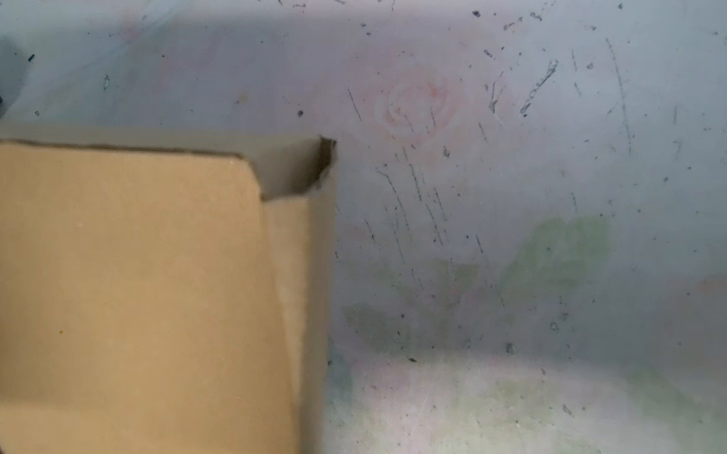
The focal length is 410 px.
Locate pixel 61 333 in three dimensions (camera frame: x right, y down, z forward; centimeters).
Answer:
(-10.3, 3.4, 12.4)

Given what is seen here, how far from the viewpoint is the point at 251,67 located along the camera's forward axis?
0.737ft

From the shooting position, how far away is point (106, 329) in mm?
122

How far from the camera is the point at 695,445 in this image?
17.7 cm

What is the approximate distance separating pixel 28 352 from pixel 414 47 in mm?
210

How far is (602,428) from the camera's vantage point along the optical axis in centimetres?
17.9

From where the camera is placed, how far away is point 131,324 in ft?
0.40

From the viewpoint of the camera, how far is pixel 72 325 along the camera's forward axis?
123mm

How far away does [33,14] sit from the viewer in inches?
9.54

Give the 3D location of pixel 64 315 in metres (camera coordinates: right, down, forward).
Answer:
(-0.100, 0.028, 0.122)

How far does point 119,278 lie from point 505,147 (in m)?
0.17

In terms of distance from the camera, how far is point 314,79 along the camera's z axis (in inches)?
8.69

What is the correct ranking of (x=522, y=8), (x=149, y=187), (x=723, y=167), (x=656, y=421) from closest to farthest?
(x=149, y=187) → (x=656, y=421) → (x=723, y=167) → (x=522, y=8)

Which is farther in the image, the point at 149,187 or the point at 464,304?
the point at 464,304

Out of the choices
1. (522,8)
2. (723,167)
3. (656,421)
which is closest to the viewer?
(656,421)

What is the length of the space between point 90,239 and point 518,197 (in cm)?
17.5

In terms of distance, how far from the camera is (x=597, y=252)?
195 millimetres

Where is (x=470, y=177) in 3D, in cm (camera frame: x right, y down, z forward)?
(4.8, -2.0, 20.5)

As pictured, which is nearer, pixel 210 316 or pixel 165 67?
pixel 210 316

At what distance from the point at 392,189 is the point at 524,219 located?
60 millimetres

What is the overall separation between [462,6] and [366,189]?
0.10 m

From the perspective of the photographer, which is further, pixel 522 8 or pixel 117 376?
pixel 522 8

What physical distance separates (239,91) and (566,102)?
0.522 ft
